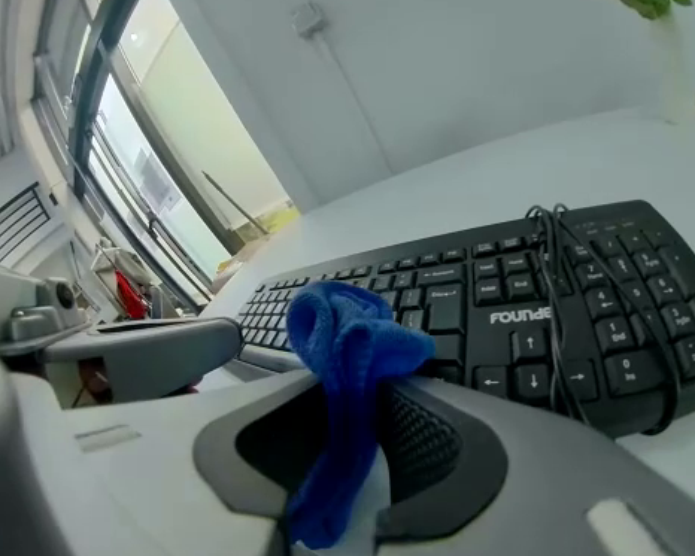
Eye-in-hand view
**Check if the surface at (x=278, y=69) is closer to camera than the surface at (x=333, y=370).**
no

**Determine the distance from the cloth at pixel (x=343, y=328) to the surface at (x=333, y=370).**
1.8 cm

**Which is farther out, the surface at (x=443, y=143) or the cloth at pixel (x=343, y=328)?**
the surface at (x=443, y=143)

**Distance of the surface at (x=524, y=298) from the lens?**
10.6 cm

**What distance separates the surface at (x=209, y=334) from the camera?**
11.0 cm

**I need the actual distance from the surface at (x=524, y=298) to the surface at (x=209, y=334), not the on-screen one.**
17.2 cm

